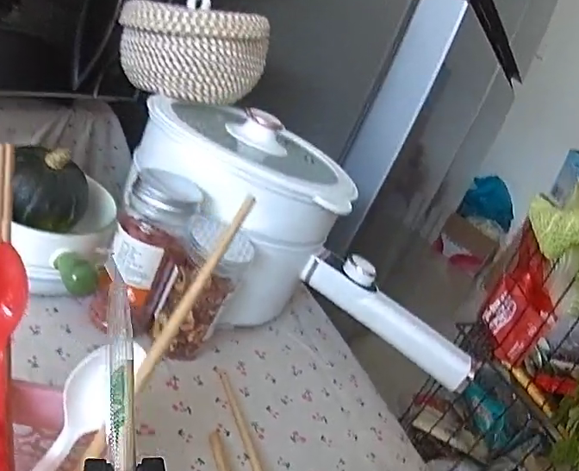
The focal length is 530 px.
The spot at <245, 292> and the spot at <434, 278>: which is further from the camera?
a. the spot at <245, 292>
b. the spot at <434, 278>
b. the spot at <434, 278>
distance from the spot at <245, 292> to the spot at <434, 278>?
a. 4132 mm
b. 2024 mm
b. 2024 mm
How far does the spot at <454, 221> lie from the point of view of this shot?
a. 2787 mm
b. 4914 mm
a. 2787 mm
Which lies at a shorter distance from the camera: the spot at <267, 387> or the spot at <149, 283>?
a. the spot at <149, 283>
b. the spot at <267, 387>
a. the spot at <149, 283>
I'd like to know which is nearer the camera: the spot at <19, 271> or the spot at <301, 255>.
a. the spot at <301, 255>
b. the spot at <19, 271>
b. the spot at <19, 271>
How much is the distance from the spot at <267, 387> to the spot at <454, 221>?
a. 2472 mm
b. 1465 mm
a. 2472 mm
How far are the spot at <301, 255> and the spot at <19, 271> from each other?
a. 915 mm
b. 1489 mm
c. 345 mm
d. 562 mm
c. 345 mm
